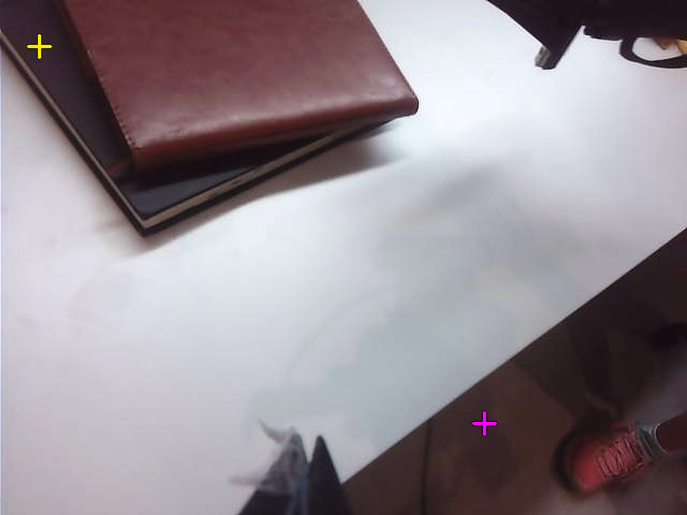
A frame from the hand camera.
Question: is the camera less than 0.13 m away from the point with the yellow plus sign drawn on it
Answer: Nope.

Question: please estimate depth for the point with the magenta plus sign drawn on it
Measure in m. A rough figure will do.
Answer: 1.23

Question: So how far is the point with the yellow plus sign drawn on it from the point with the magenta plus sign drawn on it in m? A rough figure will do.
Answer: 1.20

